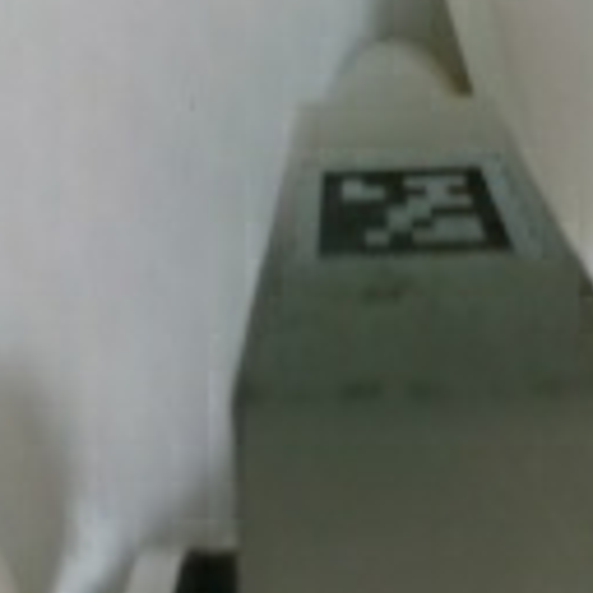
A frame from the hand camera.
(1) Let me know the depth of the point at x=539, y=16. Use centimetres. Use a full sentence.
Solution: The range from the camera to the point at x=539, y=16 is 10.8 cm.
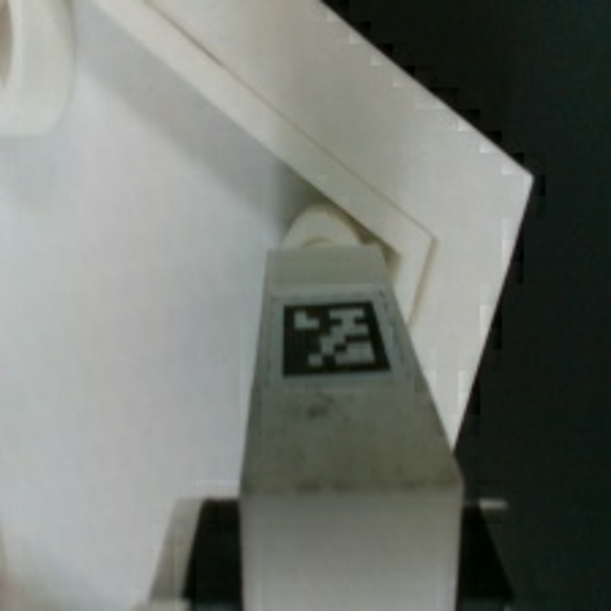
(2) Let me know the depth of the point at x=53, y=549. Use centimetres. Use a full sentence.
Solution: The range from the camera to the point at x=53, y=549 is 18.0 cm.
